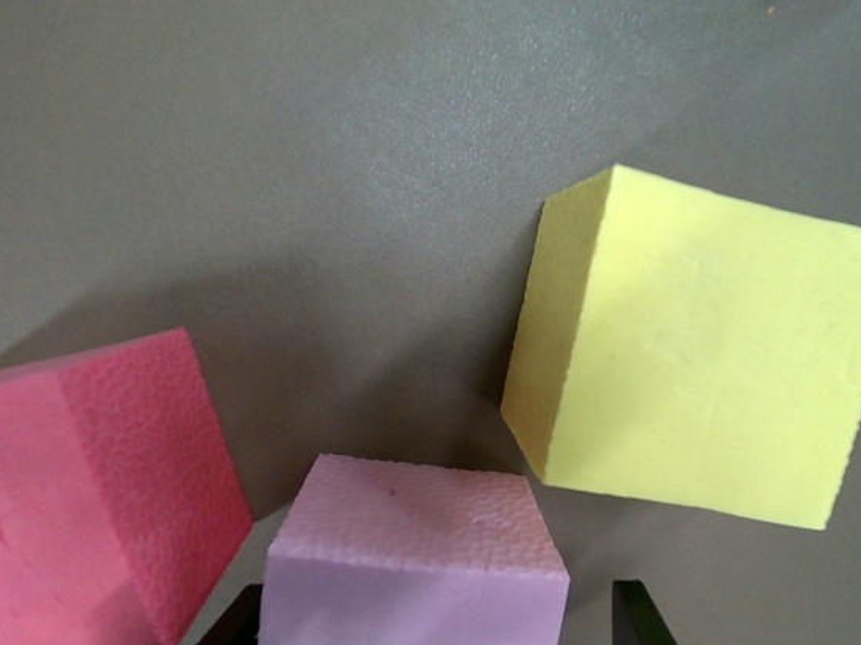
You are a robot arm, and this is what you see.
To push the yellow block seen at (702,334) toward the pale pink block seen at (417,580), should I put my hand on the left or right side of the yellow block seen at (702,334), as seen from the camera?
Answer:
Right.
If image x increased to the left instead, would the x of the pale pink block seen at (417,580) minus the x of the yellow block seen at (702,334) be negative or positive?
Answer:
Positive.
